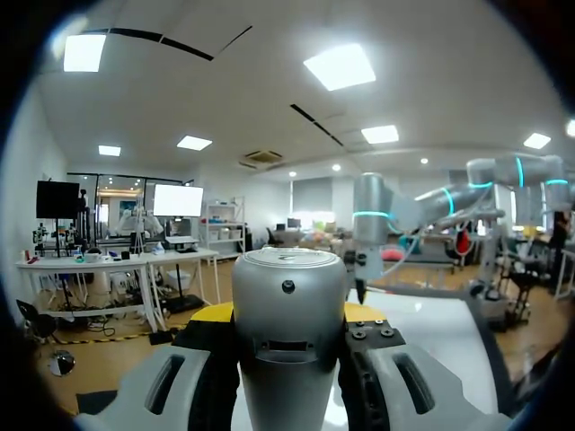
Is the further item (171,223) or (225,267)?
(225,267)

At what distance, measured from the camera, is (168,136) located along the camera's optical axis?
2742 mm

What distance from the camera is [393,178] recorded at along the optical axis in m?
4.56

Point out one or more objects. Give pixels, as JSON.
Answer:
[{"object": "probe", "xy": [289, 333]}]

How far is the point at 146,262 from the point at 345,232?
4771 mm

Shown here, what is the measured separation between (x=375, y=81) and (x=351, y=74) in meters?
0.38

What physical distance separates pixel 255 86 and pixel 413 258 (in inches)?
99.23

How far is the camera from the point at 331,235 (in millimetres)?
2721

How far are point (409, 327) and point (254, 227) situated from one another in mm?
5455

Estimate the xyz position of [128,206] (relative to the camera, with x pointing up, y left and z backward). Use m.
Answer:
(0.397, 4.265, -3.620)

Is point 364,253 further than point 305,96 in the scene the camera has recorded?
No

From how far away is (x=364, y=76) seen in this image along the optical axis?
4.840 feet

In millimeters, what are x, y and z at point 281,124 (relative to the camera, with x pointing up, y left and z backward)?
(1591, 167, -2809)

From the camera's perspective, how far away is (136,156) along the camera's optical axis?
10.578 feet

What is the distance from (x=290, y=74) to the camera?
163.1 centimetres

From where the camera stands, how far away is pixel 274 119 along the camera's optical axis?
105.15 inches

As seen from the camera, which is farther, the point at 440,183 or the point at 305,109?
the point at 440,183

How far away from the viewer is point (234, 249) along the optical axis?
16.808ft
